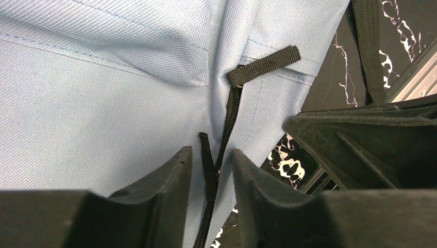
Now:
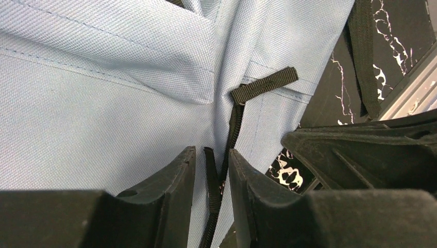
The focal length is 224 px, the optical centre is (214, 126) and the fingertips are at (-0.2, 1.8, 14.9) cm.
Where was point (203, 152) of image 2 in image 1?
[198, 137]
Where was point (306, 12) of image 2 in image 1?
out of view
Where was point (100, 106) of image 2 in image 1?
[91, 91]
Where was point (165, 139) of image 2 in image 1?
[159, 125]
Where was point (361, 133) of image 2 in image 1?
[369, 114]
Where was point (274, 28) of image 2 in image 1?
[274, 2]
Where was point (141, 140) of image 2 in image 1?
[135, 131]
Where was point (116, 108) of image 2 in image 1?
[108, 94]
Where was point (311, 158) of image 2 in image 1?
[314, 143]
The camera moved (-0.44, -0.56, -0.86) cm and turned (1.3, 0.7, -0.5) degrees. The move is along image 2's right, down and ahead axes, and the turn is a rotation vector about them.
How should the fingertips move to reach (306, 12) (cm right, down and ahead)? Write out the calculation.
Same point in image 1: out of view, so can't triangulate
Estimated depth ≈ 14.8 cm
Right of the camera = (x - centre x) * depth / focal length = (306 - 214) * 14.8 / 224 = 6.1 cm
Down from the camera = (y - centre y) * depth / focal length = (12 - 126) * 14.8 / 224 = -7.5 cm
From the fingertips = (right, down, depth) - fingertips = (6.1, -7.5, 14.8) - (-0.2, 1.8, 14.9) = (6.3, -9.3, -0.1) cm
Between the fingers? no
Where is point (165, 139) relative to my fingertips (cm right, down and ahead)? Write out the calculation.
Same point in image 1: (159, 125)
Lens distortion: small
Corrected for the turn = (159, 125) rotated by (-1.3, -0.7, 0.5) degrees = (156, 130)
Disparity in x = 156 - 165 = -9 px, too small to triangulate
Estimated depth ≈ 15.2 cm
Right of the camera = (x - centre x) * depth / focal length = (165 - 214) * 15.2 / 224 = -3.3 cm
Down from the camera = (y - centre y) * depth / focal length = (139 - 126) * 15.2 / 224 = 0.9 cm
From the fingertips = (right, down, depth) - fingertips = (-3.3, 0.9, 15.2) - (-0.2, 1.8, 14.9) = (-3.1, -0.9, 0.3) cm
Between the fingers? maybe
